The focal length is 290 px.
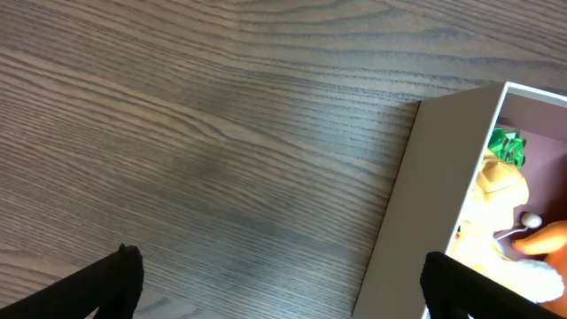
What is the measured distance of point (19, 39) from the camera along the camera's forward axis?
0.230 meters

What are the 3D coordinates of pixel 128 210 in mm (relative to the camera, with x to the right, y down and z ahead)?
(-132, 42, 241)

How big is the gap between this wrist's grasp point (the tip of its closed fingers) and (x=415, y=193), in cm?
13.2

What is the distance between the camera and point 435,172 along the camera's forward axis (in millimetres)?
174

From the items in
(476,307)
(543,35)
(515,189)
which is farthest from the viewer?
(543,35)

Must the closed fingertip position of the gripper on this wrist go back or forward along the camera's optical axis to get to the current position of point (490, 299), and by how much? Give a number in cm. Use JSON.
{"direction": "back", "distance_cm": 3.0}

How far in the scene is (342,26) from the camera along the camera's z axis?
8.77 inches

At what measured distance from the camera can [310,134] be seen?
0.231 meters

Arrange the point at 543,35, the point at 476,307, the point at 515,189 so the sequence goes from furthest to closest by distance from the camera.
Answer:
the point at 543,35
the point at 515,189
the point at 476,307

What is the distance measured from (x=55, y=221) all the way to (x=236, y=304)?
0.559 ft

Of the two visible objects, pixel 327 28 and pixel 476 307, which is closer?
pixel 476 307

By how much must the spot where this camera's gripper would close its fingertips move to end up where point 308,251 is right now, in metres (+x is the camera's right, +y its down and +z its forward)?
(0.021, 0.042, 0.145)

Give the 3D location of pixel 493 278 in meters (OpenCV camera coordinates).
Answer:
(0.123, 0.069, 0.167)

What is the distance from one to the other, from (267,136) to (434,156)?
0.397 feet

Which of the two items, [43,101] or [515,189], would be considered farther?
[43,101]

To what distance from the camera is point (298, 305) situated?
245 mm

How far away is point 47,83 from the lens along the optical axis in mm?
233

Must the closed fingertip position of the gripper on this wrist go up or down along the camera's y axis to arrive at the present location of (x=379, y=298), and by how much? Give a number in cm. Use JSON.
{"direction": "down", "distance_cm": 6.3}

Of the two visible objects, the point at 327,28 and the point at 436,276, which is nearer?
the point at 436,276

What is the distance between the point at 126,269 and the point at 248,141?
157 mm

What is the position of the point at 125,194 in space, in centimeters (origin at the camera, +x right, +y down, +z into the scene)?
(-13.3, 2.9, 24.0)

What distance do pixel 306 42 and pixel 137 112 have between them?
0.484ft

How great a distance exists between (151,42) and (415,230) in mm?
238

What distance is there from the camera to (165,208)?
0.240 metres

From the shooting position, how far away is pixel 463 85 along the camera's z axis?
8.84 inches

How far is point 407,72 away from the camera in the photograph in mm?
225

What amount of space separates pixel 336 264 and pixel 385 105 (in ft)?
0.447
